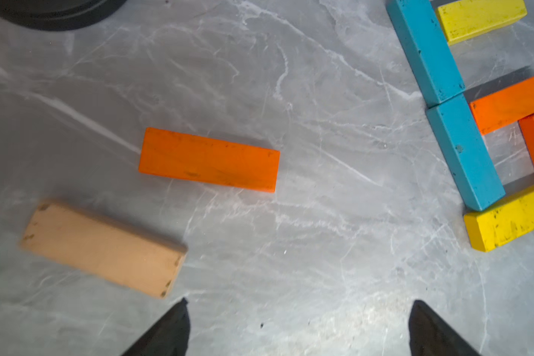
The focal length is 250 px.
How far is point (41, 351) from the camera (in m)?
0.160
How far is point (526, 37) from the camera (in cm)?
25.0
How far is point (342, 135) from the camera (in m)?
0.206
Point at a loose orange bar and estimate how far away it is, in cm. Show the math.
Position in the image: (208, 159)
Opposite edges: (142, 149), (277, 172)
Span in pixels = sqrt((277 - 142)^2 + (172 - 149)^2) = 137 px
Real span: about 8.8 cm
Depth = focal length * real span / span in pixels = 250 * 8.8 / 137 = 16.1 cm
